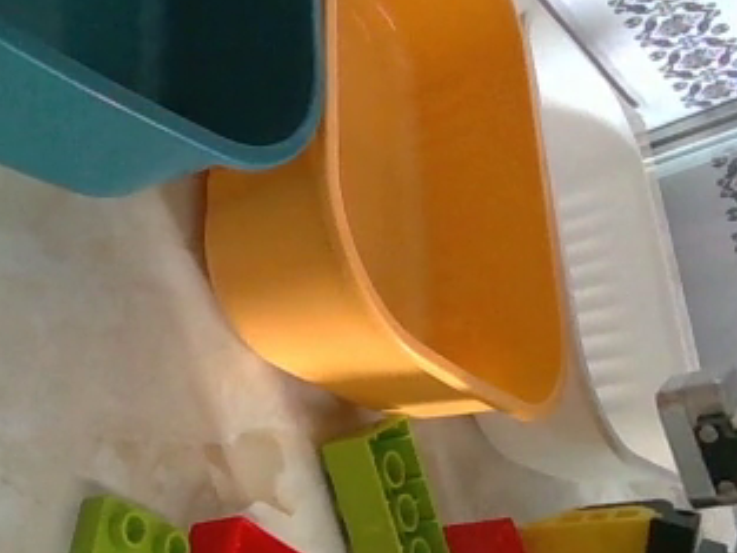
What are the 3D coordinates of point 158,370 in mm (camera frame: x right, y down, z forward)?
(-65, 29, 282)

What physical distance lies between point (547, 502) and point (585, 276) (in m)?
0.151

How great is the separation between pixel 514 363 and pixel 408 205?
0.318 feet

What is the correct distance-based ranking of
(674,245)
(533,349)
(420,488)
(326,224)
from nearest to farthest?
1. (326,224)
2. (420,488)
3. (533,349)
4. (674,245)

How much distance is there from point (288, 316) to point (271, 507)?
0.216 ft

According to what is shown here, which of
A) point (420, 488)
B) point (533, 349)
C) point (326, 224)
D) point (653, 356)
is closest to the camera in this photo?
point (326, 224)

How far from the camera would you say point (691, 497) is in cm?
32.0

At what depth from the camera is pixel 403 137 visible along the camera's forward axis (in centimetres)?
45.7

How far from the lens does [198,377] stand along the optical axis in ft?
0.970

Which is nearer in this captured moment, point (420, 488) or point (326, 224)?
point (326, 224)

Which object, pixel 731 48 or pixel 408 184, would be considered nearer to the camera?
pixel 408 184

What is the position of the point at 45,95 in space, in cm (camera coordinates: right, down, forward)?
(-7.1, -4.0, 19.8)

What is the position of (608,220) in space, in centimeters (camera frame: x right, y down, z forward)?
(14.6, -3.5, 58.2)

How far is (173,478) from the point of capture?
0.901 feet

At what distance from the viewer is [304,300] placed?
0.284 metres

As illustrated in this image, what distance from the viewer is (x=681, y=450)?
0.320 meters

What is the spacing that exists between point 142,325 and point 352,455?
0.304ft

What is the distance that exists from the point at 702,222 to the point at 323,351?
0.736 m

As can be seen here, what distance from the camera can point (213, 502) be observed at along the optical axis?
28.6 cm

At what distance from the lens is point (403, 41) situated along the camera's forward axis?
18.74 inches

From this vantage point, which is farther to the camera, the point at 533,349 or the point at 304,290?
the point at 533,349

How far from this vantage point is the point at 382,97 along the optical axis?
17.83 inches

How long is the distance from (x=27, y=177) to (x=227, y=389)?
0.096 m
